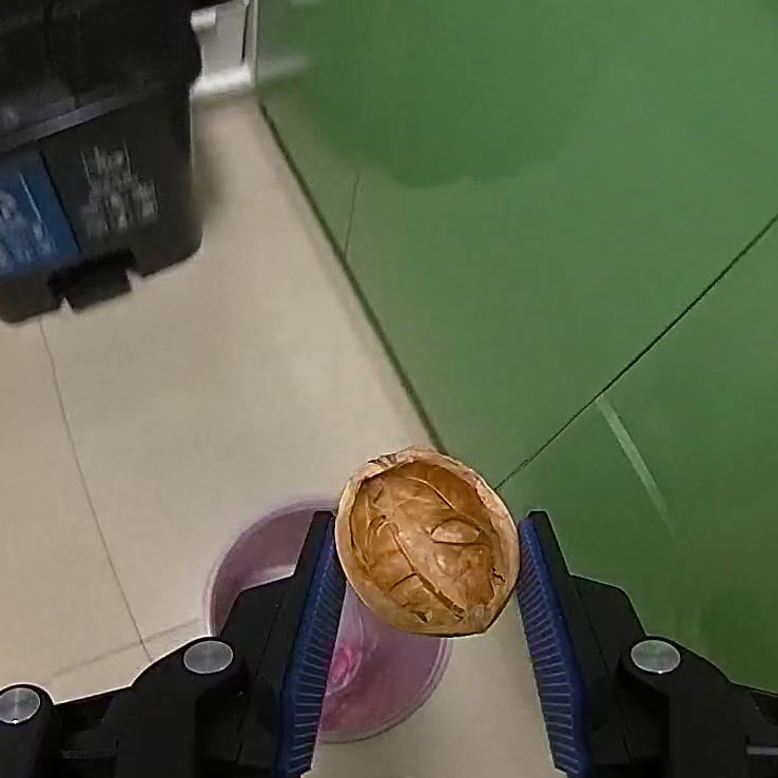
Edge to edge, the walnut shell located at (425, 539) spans 3.3cm.
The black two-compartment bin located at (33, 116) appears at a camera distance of 54.9cm.
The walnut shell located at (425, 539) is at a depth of 11.8cm.
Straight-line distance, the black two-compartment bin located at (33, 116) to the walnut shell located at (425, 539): 67.2cm.
